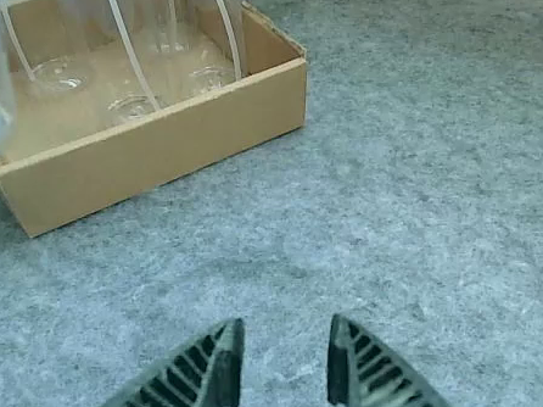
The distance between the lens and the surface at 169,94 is 322 millimetres.
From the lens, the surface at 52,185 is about 241 millimetres away.
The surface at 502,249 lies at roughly 237 millimetres from the camera.
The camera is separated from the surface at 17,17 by 314 millimetres.
